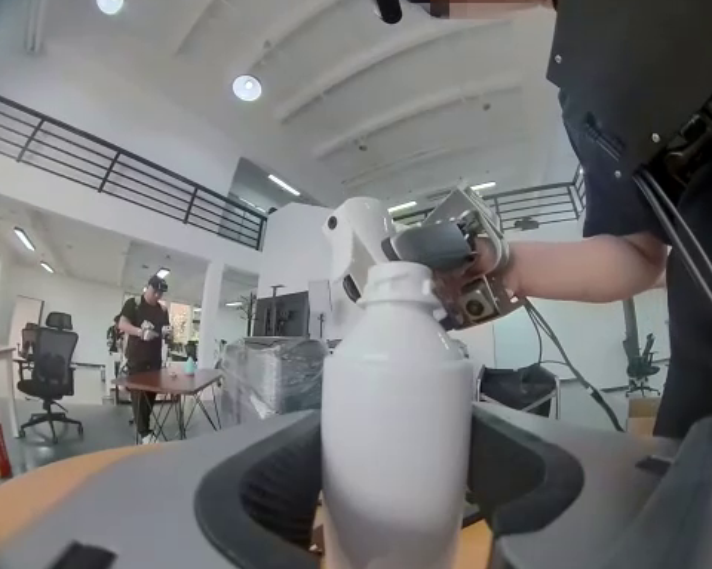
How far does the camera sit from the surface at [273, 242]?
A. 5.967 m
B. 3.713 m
A
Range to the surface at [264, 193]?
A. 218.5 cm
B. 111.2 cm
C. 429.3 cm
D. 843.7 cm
D
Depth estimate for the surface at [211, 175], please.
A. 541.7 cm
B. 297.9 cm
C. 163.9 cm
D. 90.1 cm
A
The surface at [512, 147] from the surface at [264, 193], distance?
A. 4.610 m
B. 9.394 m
B
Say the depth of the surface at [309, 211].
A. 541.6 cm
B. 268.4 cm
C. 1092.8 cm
A
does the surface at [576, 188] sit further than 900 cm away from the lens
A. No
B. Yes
A
